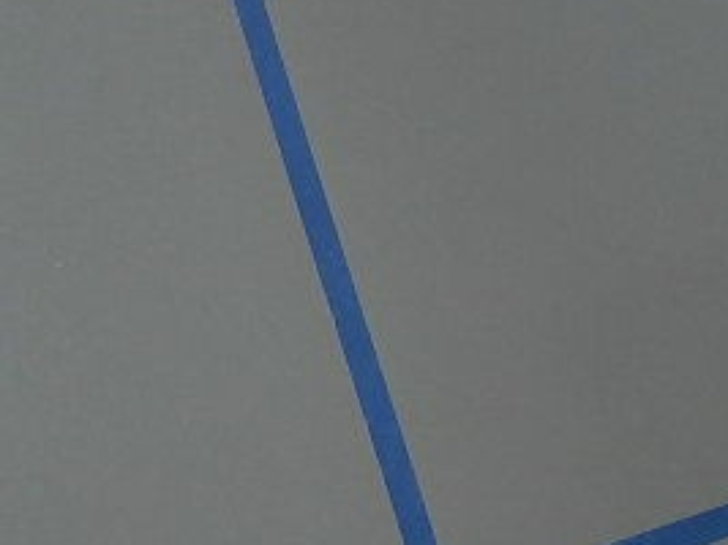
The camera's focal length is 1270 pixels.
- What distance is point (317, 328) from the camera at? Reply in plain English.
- Roughly 422 millimeters from the viewpoint.
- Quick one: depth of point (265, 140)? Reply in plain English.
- It's 439 millimeters away.
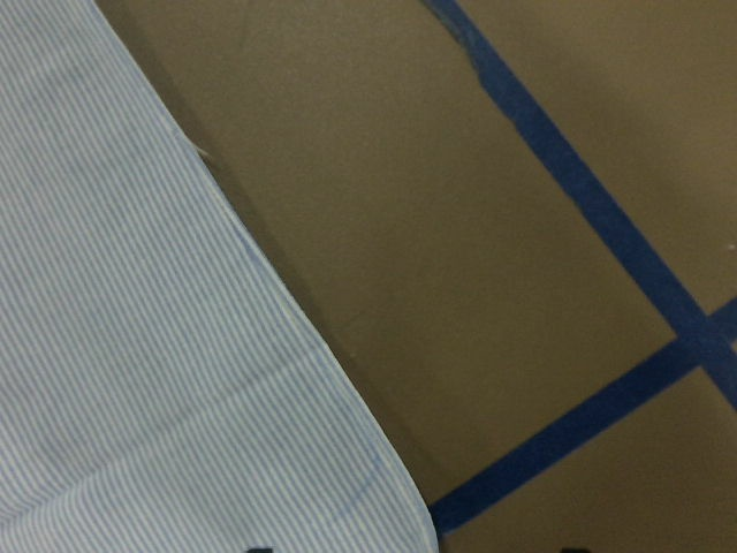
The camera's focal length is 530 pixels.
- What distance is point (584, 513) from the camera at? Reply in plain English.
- Roughly 158 millimeters from the viewpoint.
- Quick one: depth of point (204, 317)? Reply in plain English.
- It's 176 millimeters away.
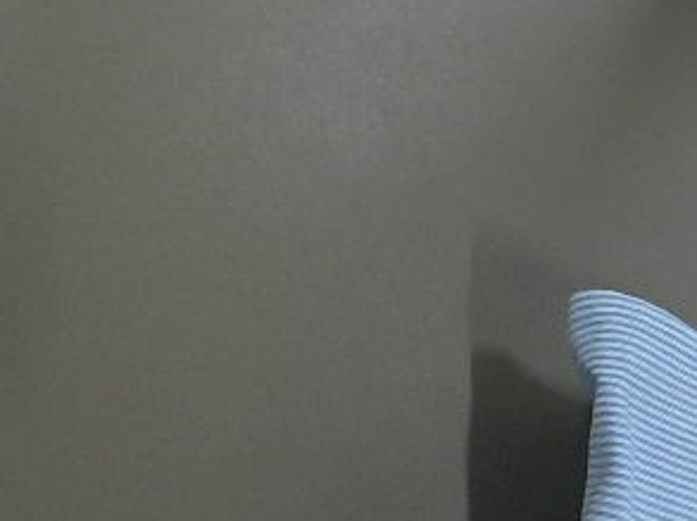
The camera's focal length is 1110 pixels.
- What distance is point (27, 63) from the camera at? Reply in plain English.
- Roughly 290 millimeters from the viewpoint.
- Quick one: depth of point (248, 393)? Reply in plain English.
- It's 291 millimeters away.
